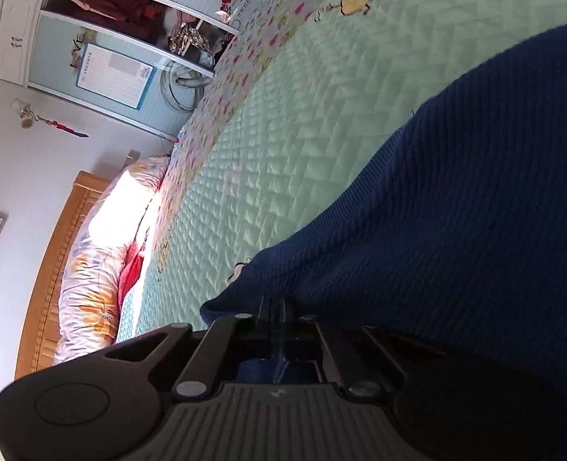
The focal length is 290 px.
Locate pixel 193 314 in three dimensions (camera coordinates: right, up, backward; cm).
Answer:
(-9.3, -8.8, -28.9)

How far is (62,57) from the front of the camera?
1.465 m

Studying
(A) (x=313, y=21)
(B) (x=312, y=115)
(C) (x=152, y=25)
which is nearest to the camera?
(B) (x=312, y=115)

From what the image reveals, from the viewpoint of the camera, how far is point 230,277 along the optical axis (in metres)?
0.238

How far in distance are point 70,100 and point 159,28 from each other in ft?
3.096

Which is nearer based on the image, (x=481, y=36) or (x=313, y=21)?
(x=481, y=36)

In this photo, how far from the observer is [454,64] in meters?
0.099

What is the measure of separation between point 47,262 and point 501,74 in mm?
1675

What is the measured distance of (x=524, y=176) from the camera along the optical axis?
6.2 centimetres

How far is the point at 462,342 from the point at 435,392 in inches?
0.94

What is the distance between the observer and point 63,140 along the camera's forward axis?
1610mm

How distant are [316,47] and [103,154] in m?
2.087

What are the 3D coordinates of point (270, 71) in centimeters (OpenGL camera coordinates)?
(-1.7, 20.4, -33.9)

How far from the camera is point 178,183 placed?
2.514ft

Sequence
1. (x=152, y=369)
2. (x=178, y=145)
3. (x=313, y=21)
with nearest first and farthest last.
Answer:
(x=152, y=369), (x=313, y=21), (x=178, y=145)

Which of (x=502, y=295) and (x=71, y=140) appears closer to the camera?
(x=502, y=295)

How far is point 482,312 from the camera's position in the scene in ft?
0.214

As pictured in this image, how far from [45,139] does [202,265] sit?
2119 millimetres

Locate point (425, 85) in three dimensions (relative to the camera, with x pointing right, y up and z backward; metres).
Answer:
(0.065, 0.067, -0.113)

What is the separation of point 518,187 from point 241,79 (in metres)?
0.573

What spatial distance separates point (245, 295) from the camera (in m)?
0.158

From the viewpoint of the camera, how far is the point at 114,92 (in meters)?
1.823

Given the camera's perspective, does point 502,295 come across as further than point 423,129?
No
